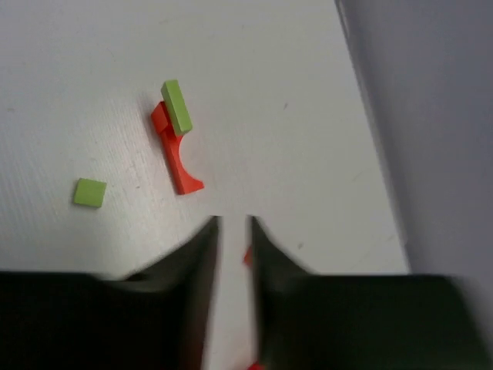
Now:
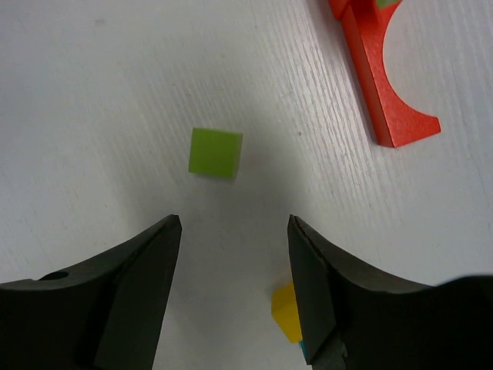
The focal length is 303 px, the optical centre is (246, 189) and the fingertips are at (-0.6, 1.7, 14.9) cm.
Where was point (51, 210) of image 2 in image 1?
out of view
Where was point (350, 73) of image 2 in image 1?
[164, 159]
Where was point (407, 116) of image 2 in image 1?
[189, 180]
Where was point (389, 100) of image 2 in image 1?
[182, 172]
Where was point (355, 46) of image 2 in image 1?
[167, 147]
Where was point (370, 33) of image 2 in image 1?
[173, 143]
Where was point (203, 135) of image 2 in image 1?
[84, 181]
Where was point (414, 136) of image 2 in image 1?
[192, 189]
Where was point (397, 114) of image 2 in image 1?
[185, 179]
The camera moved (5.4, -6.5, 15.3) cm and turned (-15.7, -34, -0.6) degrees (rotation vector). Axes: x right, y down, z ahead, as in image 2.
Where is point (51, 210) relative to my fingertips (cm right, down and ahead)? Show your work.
In image 1: out of view, so can't triangulate
Estimated depth ≈ 21.1 cm
Right of the camera ≈ -13.8 cm
Down from the camera ≈ 1.4 cm
Offset = (right, down, depth) − fingertips = (-13.8, 1.4, 21.1) − (-0.6, 1.7, 14.9) = (-13.2, -0.3, 6.2) cm
Between the fingers? no
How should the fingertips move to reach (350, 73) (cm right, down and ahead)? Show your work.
In image 1: (164, 159)
Lens distortion: small
Without the rotation = (164, 159) rotated by (15.7, 34, 0.6) degrees = (352, 66)
Shift in y = 66 − 73 = -7 px, too small to triangulate
Estimated depth ≈ 17.2 cm
Right of the camera = (x − centre x) × depth / focal length = (350 − 246) × 17.2 / 303 = 5.9 cm
Down from the camera = (y − centre y) × depth / focal length = (73 − 189) × 17.2 / 303 = -6.6 cm
Offset = (right, down, depth) − fingertips = (5.9, -6.6, 17.2) − (-0.6, 1.7, 14.9) = (6.5, -8.3, 2.3) cm
Between the fingers? no
